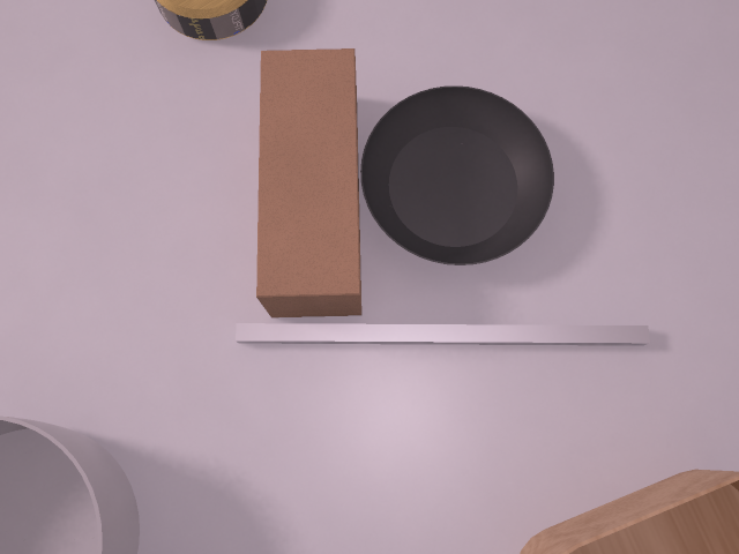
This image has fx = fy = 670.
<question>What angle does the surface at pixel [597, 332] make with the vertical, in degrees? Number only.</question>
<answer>90</answer>
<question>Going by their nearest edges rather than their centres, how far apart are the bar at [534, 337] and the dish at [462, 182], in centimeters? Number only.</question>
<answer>3.9</answer>
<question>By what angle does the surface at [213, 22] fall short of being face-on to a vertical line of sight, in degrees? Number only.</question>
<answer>89</answer>
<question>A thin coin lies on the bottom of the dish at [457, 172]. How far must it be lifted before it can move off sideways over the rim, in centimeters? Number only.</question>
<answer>2.3</answer>
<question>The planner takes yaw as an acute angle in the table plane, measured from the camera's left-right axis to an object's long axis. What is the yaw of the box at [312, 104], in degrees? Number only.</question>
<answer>89</answer>
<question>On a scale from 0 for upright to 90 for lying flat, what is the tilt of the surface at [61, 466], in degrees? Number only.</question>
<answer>90</answer>
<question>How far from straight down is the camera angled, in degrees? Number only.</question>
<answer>15</answer>
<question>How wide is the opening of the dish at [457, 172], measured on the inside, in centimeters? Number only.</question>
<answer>12.7</answer>
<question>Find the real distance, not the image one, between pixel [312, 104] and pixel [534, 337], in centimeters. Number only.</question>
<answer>20.6</answer>
